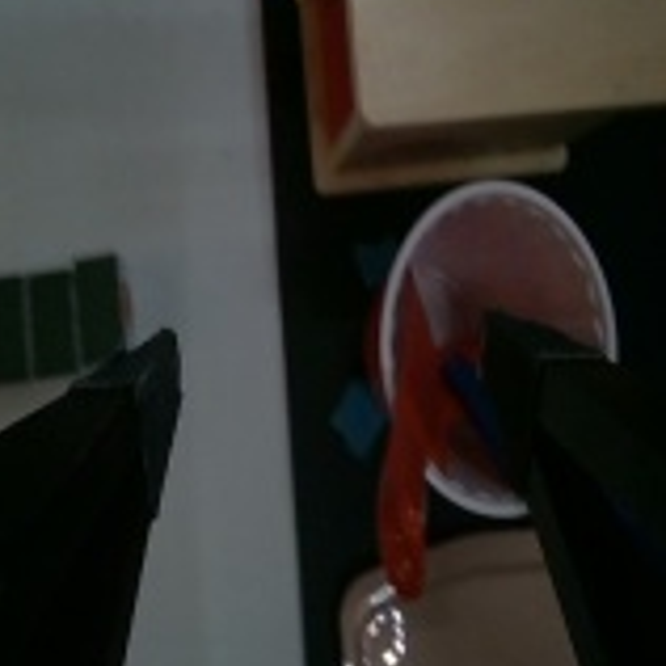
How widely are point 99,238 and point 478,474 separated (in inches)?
8.44

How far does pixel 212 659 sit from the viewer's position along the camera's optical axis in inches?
13.86

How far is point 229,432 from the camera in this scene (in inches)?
14.11

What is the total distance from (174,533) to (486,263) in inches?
7.67

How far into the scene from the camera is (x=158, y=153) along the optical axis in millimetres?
356

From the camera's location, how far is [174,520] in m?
0.350

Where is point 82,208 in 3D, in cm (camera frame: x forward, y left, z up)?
(34.7, 13.5, 5.0)

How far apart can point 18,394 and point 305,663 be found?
18.7cm

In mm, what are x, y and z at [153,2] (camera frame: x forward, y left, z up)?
(358, 101, 139)

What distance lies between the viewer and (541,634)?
1.269ft

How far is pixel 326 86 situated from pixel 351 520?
0.178 m

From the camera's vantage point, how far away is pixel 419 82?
0.279 meters

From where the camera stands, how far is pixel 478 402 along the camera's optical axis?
33.3 centimetres

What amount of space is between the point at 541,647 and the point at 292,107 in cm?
27.0

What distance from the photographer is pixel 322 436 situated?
36.8 cm

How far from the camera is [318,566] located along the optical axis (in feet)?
1.198

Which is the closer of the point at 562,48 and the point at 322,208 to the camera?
the point at 562,48

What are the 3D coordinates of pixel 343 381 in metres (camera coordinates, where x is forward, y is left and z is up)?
(0.372, -0.006, -0.020)

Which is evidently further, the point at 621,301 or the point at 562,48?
the point at 621,301

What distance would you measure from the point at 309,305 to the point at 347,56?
11.5 centimetres
